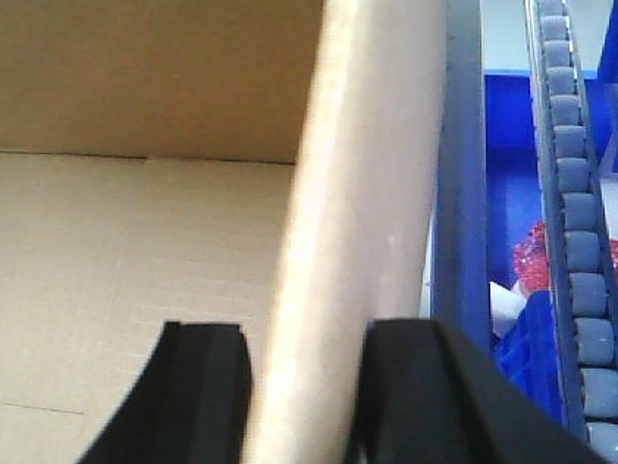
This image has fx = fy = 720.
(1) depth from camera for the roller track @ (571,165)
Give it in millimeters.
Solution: about 603mm
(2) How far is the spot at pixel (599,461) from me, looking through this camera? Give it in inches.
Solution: about 3.1in
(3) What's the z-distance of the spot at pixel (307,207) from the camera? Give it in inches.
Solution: about 3.5in
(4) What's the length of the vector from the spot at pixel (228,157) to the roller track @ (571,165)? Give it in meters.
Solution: about 0.352m
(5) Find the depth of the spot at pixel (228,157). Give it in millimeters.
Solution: about 361mm
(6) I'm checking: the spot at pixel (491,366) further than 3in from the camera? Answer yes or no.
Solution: yes
